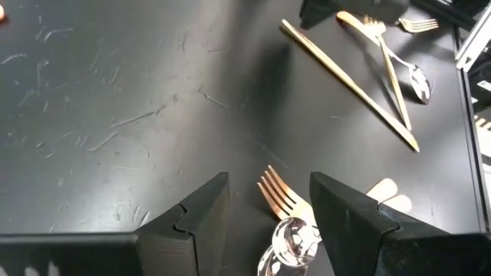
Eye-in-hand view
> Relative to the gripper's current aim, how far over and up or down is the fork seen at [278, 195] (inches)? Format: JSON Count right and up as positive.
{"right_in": 0.6, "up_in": -2.4}
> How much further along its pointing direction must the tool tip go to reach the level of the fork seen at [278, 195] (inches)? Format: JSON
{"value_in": 3.4}
